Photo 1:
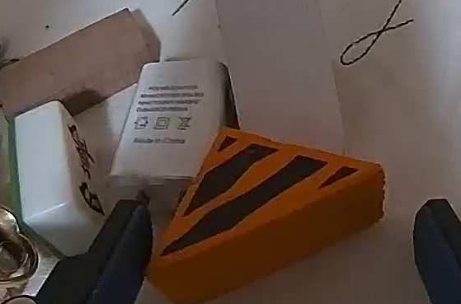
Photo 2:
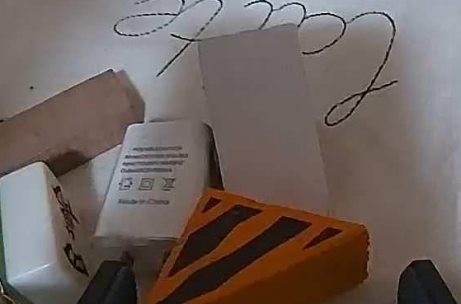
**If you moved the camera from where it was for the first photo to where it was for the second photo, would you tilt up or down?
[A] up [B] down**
A

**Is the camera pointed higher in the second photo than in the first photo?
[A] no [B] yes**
B

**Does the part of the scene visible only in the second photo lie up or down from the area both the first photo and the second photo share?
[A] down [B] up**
B

